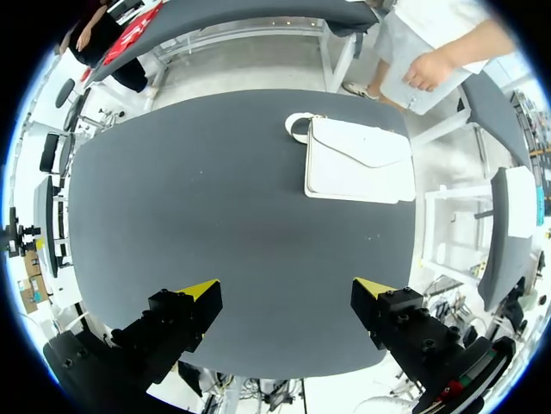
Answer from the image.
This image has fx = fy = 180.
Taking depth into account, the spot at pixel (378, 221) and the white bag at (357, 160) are 13.7 cm apart.
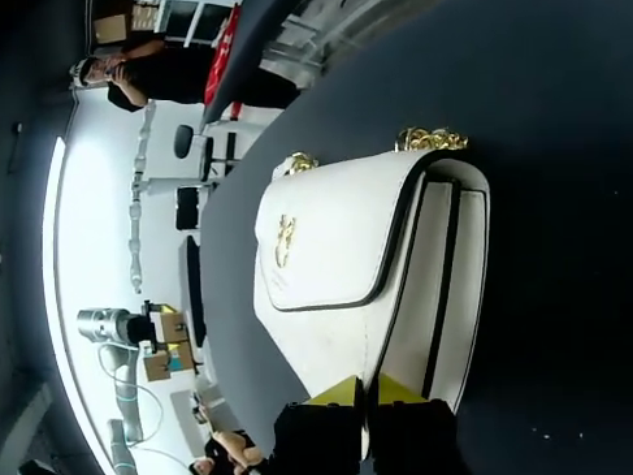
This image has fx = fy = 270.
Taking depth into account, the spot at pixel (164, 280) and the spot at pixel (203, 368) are 107.2 cm apart.
